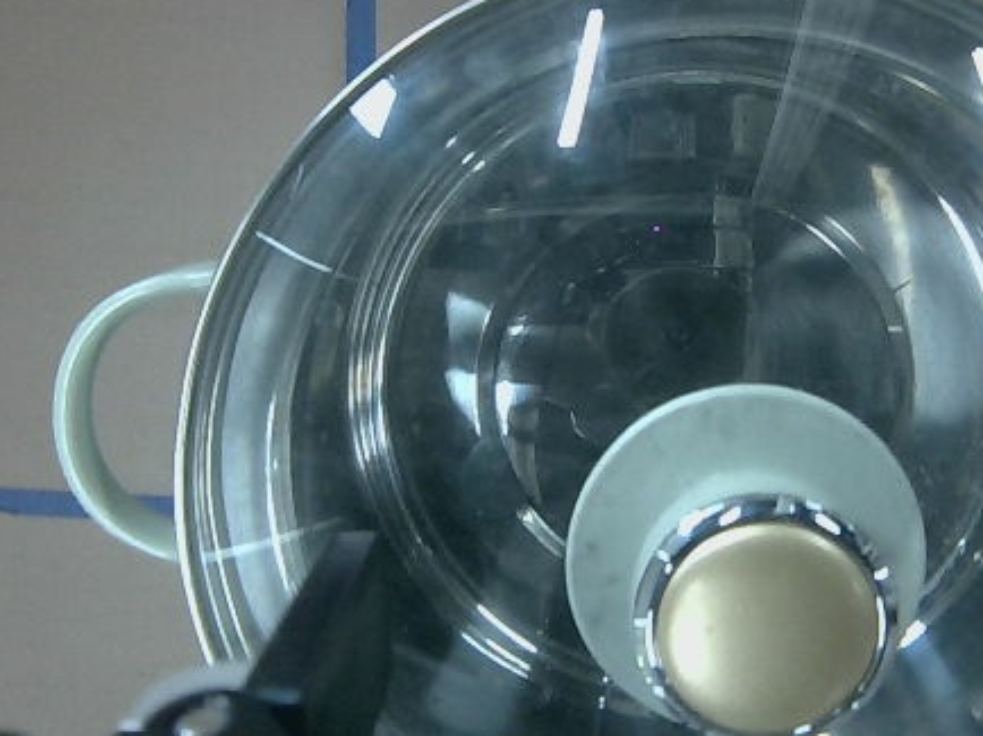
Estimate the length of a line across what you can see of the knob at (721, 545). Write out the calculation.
True span: about 6.2 cm
Edge pixels: (591, 472), (893, 643)
Span in pixels = sqrt((893 - 591)^2 + (643 - 472)^2) = 347 px
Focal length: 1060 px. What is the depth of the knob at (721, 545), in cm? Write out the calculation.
Distance = focal length * true span / span in pixels = 1060 * 6.2 / 347 = 18.9 cm
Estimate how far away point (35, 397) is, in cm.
37.3
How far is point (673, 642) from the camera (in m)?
0.178
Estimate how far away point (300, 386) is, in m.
0.249
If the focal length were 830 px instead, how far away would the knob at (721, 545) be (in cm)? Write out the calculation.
Distance = focal length * true span / span in pixels = 830 * 6.2 / 347 = 14.8 cm
